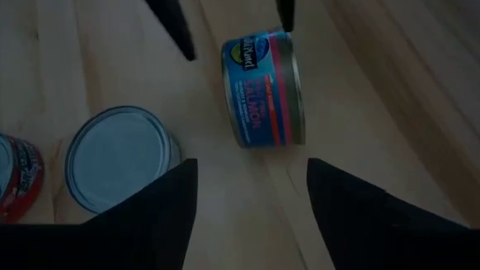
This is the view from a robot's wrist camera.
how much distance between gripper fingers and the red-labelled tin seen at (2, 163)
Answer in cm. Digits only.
22.1
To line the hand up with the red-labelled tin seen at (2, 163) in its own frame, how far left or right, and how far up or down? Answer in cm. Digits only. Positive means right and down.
-19.4, 5.1
